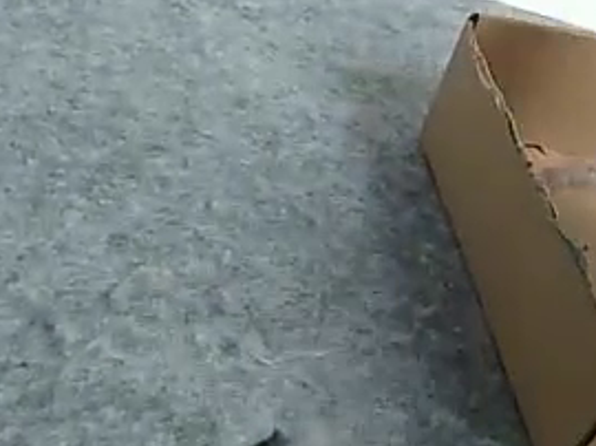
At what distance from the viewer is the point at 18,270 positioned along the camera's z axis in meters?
0.274

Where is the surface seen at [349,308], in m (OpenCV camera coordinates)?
(0.016, 0.025, 0.297)

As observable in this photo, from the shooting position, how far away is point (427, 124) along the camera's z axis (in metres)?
0.369

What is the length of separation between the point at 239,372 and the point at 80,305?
4.6 centimetres

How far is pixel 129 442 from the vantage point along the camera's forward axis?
0.242 m

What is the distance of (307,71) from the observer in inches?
15.35

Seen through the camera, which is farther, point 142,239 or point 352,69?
point 352,69

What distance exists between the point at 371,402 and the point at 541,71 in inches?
6.06

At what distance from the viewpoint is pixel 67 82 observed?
34.3cm

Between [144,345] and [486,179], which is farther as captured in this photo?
[486,179]

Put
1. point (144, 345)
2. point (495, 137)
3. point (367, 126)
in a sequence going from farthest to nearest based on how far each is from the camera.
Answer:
1. point (367, 126)
2. point (495, 137)
3. point (144, 345)

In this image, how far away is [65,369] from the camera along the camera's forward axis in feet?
0.832

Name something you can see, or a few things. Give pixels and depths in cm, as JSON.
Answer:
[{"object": "box", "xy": [524, 252], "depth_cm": 29.0}]

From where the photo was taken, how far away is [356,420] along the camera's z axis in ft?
0.872

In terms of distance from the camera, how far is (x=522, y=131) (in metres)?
0.379

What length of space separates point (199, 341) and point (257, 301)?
25mm

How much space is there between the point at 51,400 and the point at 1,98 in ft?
0.399

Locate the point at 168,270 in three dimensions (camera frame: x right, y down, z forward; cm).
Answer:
(-3.7, 1.4, 28.9)
